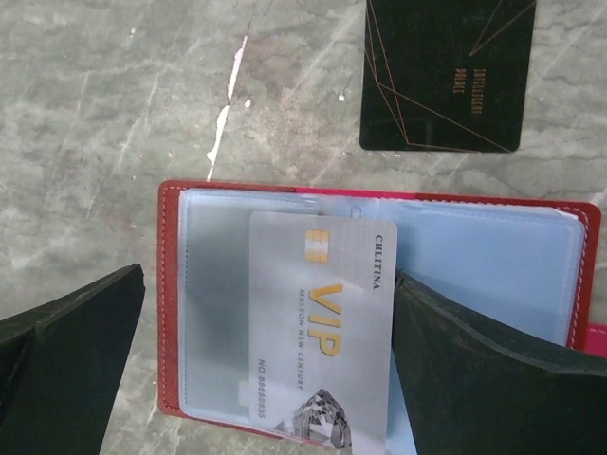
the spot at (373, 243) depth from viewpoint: 14.2 cm
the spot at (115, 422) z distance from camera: 18.9 cm
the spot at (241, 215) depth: 15.5 cm
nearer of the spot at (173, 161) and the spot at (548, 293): the spot at (548, 293)
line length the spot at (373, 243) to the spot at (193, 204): 7.2 cm
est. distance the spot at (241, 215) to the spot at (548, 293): 11.0 cm
